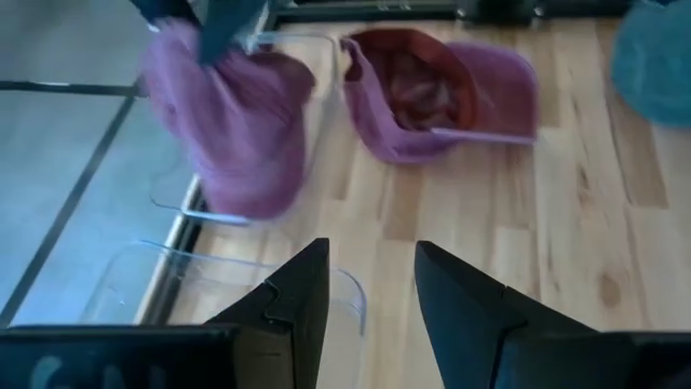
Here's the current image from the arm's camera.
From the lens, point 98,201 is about 160 centimeters away.
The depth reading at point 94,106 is 189 centimeters.
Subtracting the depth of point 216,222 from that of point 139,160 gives 120 centimeters.
